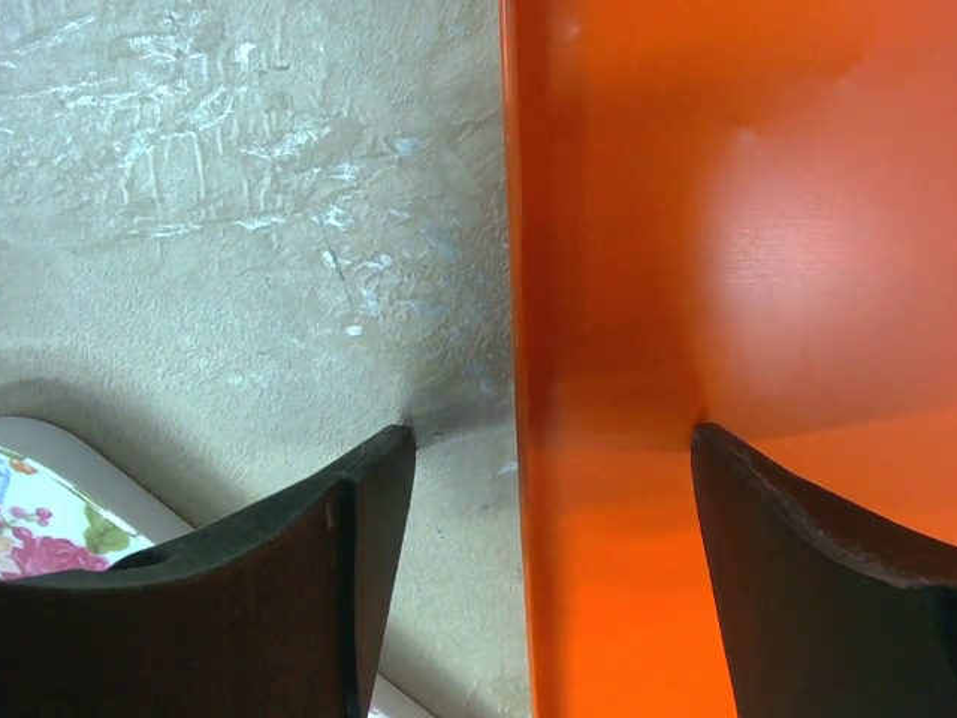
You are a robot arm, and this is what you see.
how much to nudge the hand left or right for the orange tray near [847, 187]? 0.056 m to the right.
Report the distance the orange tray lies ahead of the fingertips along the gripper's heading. Roughly 0.021 m.
